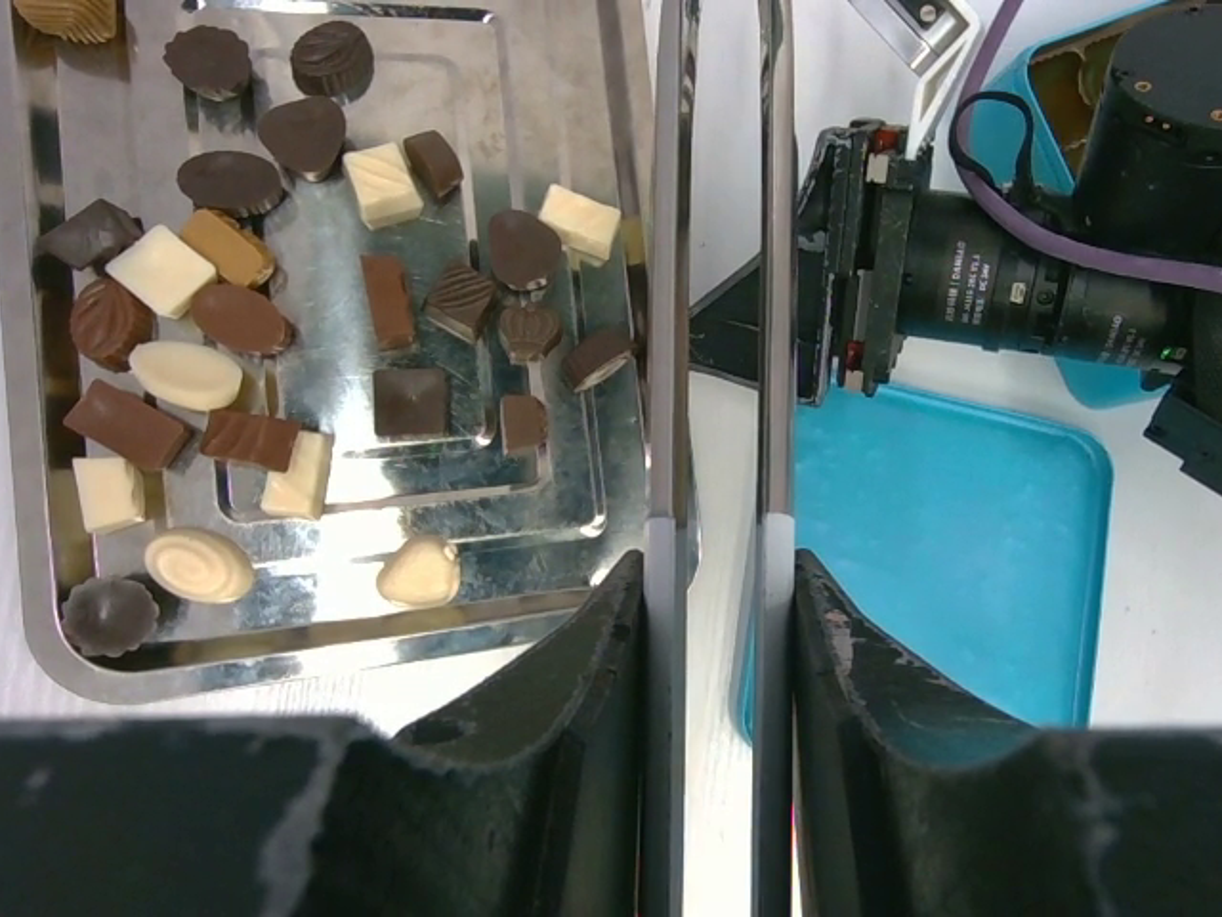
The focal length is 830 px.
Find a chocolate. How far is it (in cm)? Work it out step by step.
Pixel: (113, 419)
Edges: (81, 400), (176, 453)
Apparent size = √((176 - 81)² + (453 - 400)²) = 109 px
True size ≈ 3.8 cm
Distance from the camera = focal length × true size / apparent size = 830 × 3.8 / 109 = 28.9 cm
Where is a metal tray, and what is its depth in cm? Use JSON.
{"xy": [518, 75], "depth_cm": 37.9}
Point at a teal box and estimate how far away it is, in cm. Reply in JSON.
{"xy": [1053, 75], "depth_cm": 40.5}
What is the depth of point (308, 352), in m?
0.343
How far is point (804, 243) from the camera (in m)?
0.304
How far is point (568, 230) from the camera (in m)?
0.363
